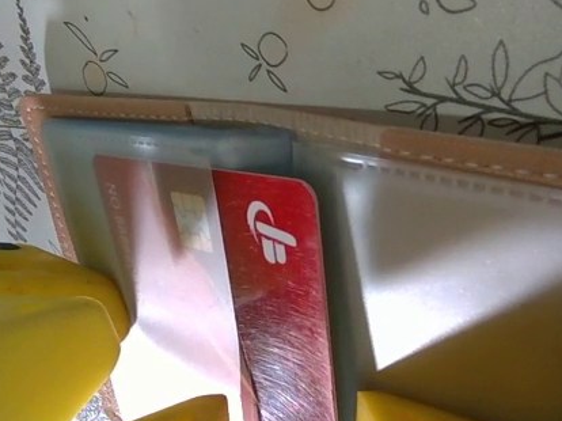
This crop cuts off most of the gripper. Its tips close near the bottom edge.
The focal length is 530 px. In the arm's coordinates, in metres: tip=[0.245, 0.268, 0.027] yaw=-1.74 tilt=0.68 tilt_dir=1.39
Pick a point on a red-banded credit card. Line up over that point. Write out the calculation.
Red-banded credit card: pixel (283, 299)
Going straight down, the gripper lands at: (309, 402)
Error right in the picture ~ -0.006 m
Error up in the picture ~ 0.020 m
Picture right, in the arm's axes = (cos(yaw), sin(yaw)) = (cos(-1.74), sin(-1.74)) = (-0.168, -0.986)
Picture up, in the arm's axes = (-sin(yaw), cos(yaw)) = (0.986, -0.168)
Move = error right * picture right + error up * picture up = -0.006 * (-0.168, -0.986) + 0.020 * (0.986, -0.168) = (0.021, 0.003) m
New position = tip + move = (0.245, 0.268) + (0.021, 0.003) = (0.266, 0.271) m
Distance to move = sqrt(0.021**2 + 0.003**2) = 0.021 m
Already lined up (within 0.02 m)? 0.021 >= 0.02, so no
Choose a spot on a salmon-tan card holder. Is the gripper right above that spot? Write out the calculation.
Salmon-tan card holder: pixel (527, 156)
Going straight down, the gripper lands at: (309, 402)
Error right in the picture ~ 0.028 m
Error up in the picture ~ 0.050 m
Picture right, in the arm's axes = (cos(yaw), sin(yaw)) = (cos(-1.74), sin(-1.74)) = (-0.168, -0.986)
Picture up, in the arm's axes = (-sin(yaw), cos(yaw)) = (0.986, -0.168)
Move = error right * picture right + error up * picture up = 0.028 * (-0.168, -0.986) + 0.050 * (0.986, -0.168) = (0.045, -0.036) m
New position = tip + move = (0.245, 0.268) + (0.045, -0.036) = (0.290, 0.232) m
Distance to move = sqrt(0.045**2 + (-0.036)**2) = 0.058 m
Lined up (within 0.02 m)? 0.058 >= 0.02, so no
